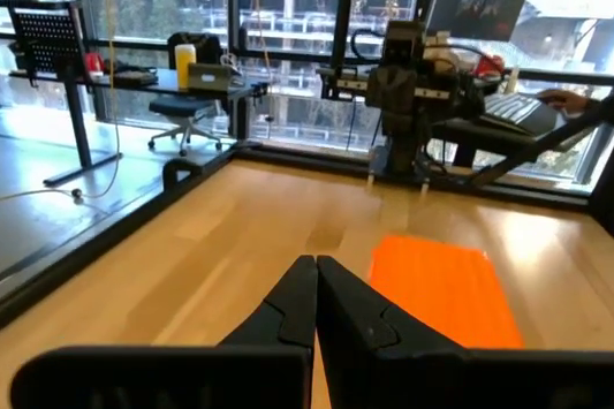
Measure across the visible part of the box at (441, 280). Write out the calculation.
Real size: about 15.3 cm
Edges: (380, 243), (516, 325)
Size in the image = sqrt((516 - 380)^2 + (325 - 243)^2) = 159 px
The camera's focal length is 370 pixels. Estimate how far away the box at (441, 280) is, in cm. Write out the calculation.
Distance from the camera = focal length * real size / size in the image = 370 * 15.3 / 159 = 35.6 cm
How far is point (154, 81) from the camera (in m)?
2.17
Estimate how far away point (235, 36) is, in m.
3.51
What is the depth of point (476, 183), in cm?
72.3
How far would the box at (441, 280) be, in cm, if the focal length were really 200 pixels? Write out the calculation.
Distance from the camera = focal length * real size / size in the image = 200 * 15.3 / 159 = 19.2 cm
